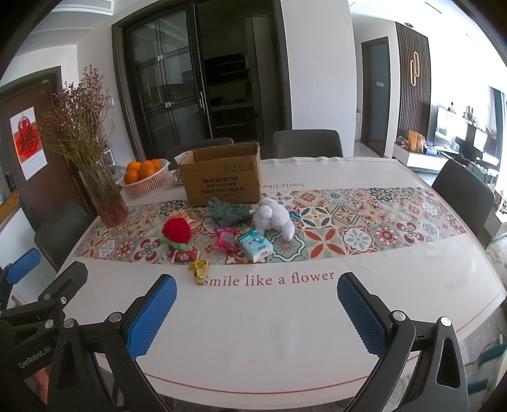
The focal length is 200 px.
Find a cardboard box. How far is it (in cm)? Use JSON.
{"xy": [224, 172], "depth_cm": 52.7}
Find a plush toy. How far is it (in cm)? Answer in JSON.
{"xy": [272, 215], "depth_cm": 46.0}
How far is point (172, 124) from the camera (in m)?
1.606
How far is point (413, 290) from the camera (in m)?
0.296
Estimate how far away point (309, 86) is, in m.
1.285
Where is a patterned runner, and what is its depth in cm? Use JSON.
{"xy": [342, 222], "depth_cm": 48.8}
